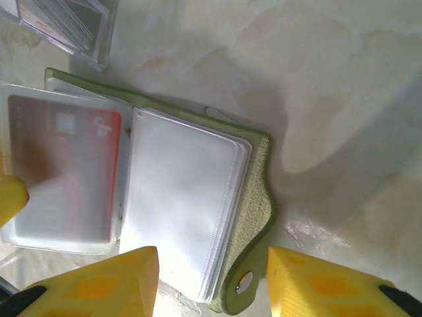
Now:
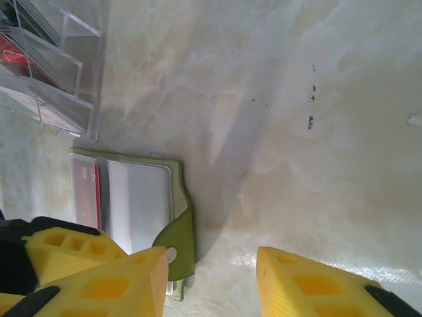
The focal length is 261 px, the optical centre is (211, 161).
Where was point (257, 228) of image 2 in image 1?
[384, 258]
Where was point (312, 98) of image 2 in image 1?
out of view
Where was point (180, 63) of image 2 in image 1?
out of view
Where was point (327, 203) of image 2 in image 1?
out of view
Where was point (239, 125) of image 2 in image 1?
[411, 96]
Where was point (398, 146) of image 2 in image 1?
out of view
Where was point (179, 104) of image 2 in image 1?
[286, 34]
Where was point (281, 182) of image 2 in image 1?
out of view
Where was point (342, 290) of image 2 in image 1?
on the gripper
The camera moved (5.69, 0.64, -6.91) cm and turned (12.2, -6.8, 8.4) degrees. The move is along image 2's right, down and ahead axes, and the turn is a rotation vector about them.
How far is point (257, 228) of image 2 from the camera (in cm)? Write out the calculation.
Match in image 1: (384, 258)
Lens distortion: small
Without the rotation = (384, 258) rotated by (-12.2, 6.8, -8.4) degrees = (475, 306)
Shift in x = 475 - 257 = 218 px
Pixels from centre = 475 - 211 = 264 px
Depth = (focal length × move right - pixels from centre × move ahead) / shift = (261 × 5.69 - 264 × (-6.91)) / 218 = (1485.09 - (-1824.24)) / 218 = 3309.33 / 218 = 15.2 cm
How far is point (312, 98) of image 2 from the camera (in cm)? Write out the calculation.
Match in image 1: out of view, so can't triangulate
Depth by eye ≈ 12.4 cm
